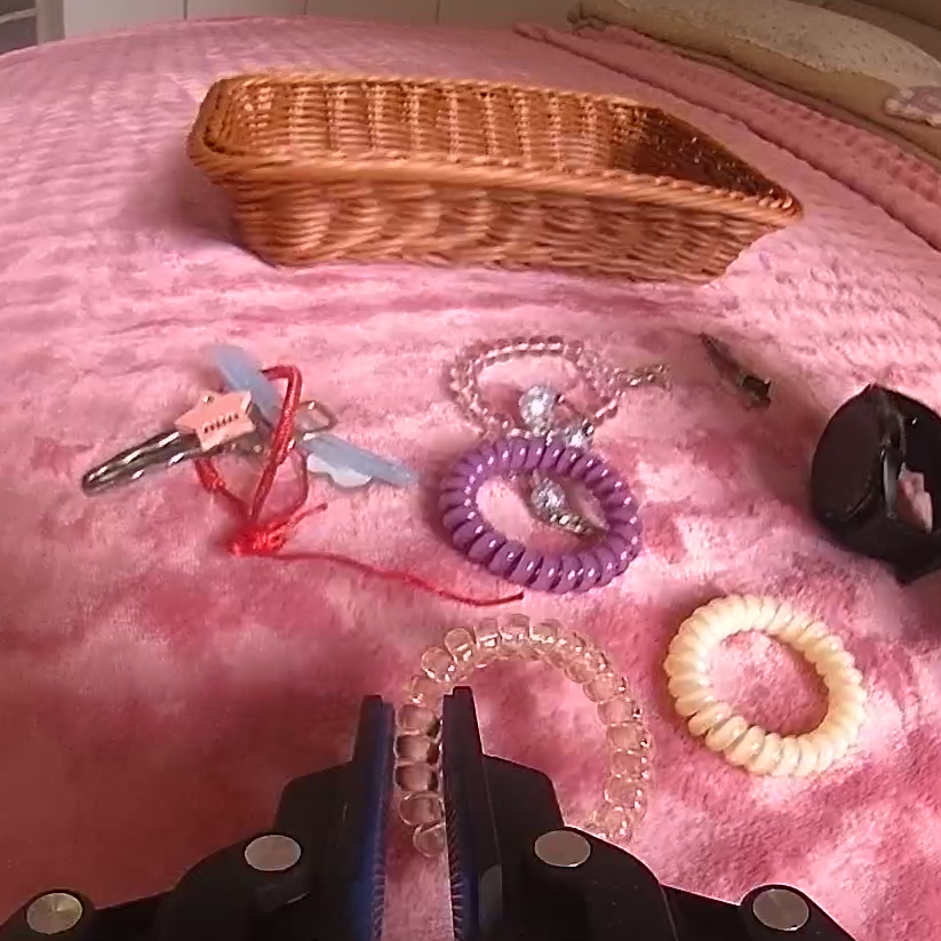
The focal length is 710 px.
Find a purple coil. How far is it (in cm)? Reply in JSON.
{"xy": [512, 561], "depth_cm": 17.5}
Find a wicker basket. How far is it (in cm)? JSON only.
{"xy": [328, 164], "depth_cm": 23.3}
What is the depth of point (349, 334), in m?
0.255
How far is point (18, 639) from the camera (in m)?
0.148
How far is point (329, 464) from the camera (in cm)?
20.0
